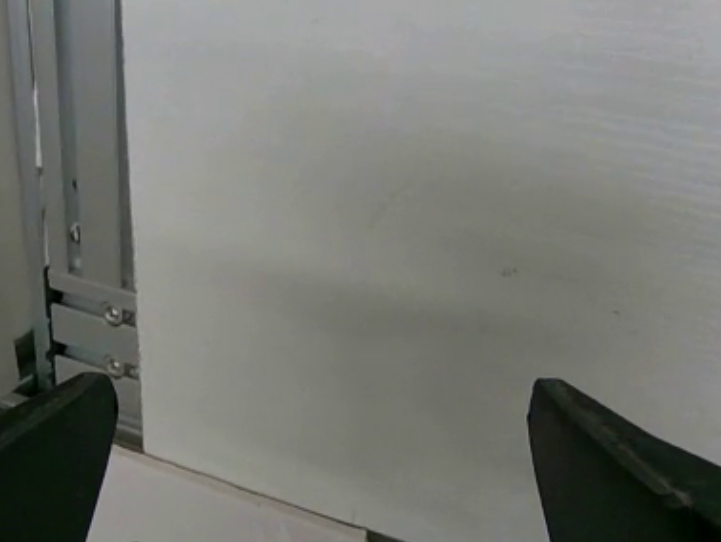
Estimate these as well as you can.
Point (628, 499) and point (494, 373): which one is nearer to the camera?

point (628, 499)

I want to know how far point (441, 382) is from the camera. Measure in cm.

28.4 cm

Need the farther of point (144, 226) and point (2, 233) from the camera.

point (2, 233)

distance camera point (718, 439)
Measure in cm.

25.5 cm

Need depth of point (548, 157) from the camera. Measure in cm.

24.2 cm

